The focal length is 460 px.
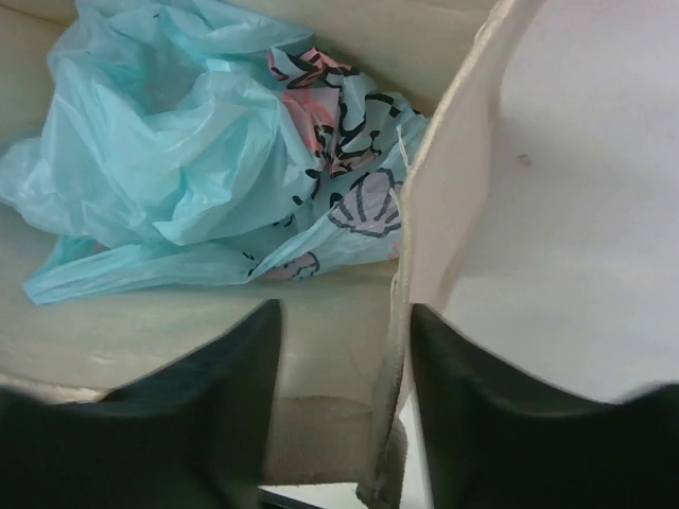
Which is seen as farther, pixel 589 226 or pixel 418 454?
pixel 418 454

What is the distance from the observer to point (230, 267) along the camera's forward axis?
0.254 meters

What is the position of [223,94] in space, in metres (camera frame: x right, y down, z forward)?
(-0.050, -0.069, 0.201)

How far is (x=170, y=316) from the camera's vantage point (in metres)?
0.237

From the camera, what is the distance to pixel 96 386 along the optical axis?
0.664 feet

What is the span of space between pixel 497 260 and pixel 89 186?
273mm

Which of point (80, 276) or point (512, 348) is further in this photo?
point (512, 348)

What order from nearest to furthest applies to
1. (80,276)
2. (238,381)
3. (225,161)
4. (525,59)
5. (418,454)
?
(238,381) → (225,161) → (80,276) → (525,59) → (418,454)

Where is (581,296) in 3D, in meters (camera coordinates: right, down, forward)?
(0.181, 0.031, 0.337)

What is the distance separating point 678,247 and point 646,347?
0.250 ft

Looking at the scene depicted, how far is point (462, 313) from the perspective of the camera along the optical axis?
0.356 m

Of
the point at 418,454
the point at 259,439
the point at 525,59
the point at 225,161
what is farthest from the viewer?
the point at 418,454

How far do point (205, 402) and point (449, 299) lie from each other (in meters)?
0.297

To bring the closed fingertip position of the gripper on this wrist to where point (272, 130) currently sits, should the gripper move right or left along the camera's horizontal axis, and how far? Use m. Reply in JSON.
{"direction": "left", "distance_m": 0.031}

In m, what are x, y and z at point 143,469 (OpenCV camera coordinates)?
(-0.022, 0.025, 0.053)

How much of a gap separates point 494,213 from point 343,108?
0.173m

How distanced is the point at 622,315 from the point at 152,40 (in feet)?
1.157

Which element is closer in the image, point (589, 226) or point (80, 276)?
point (80, 276)

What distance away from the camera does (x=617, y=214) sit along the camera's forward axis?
1.069 feet

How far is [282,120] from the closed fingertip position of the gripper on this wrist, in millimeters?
98

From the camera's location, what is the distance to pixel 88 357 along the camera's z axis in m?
0.210

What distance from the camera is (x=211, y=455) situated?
0.242 ft

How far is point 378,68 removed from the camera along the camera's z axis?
23.4 centimetres

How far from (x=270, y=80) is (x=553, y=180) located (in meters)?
0.225

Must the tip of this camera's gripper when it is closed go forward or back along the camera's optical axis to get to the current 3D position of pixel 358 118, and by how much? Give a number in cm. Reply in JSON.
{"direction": "forward", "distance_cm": 7.6}

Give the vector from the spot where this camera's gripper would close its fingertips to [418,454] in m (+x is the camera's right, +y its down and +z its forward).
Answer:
(0.063, 0.146, 0.224)

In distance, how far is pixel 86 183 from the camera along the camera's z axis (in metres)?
0.238
